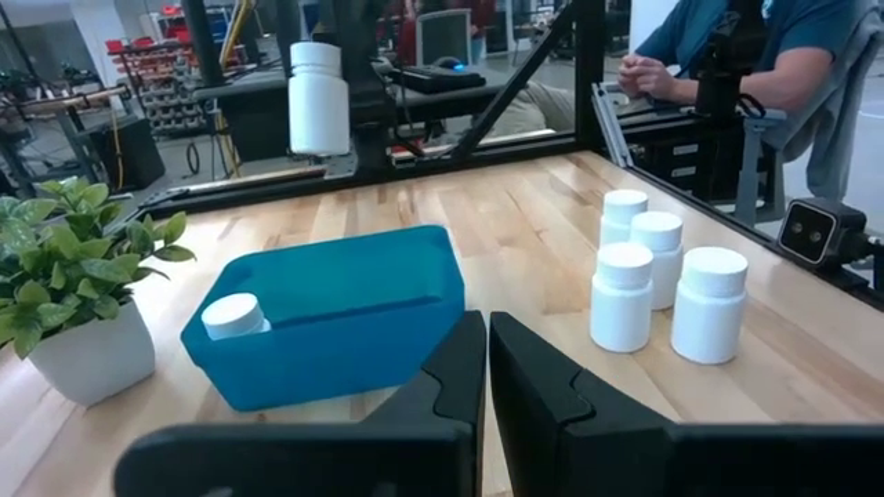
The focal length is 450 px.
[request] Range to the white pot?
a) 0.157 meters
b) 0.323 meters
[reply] b) 0.323 meters
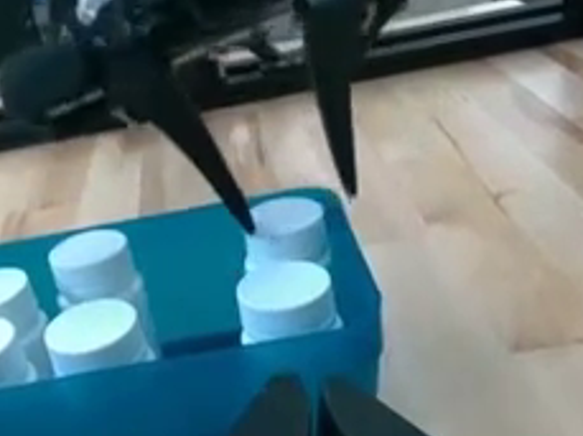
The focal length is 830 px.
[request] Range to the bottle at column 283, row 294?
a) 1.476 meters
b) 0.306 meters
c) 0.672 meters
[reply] b) 0.306 meters
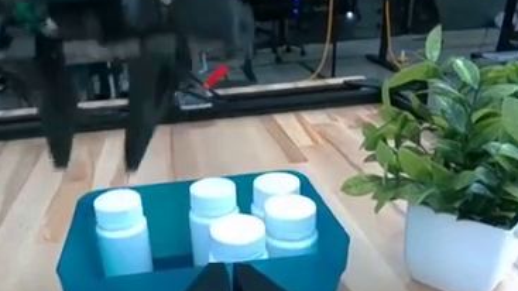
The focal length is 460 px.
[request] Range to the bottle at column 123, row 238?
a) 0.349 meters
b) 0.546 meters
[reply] a) 0.349 meters
